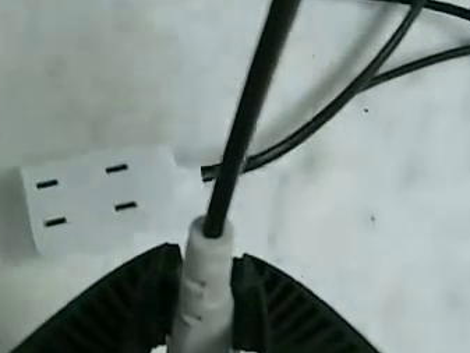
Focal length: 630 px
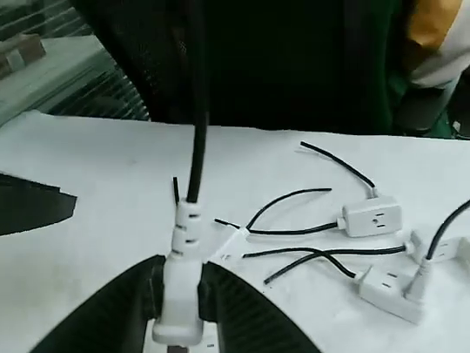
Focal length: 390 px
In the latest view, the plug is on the right.
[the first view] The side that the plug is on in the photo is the left.
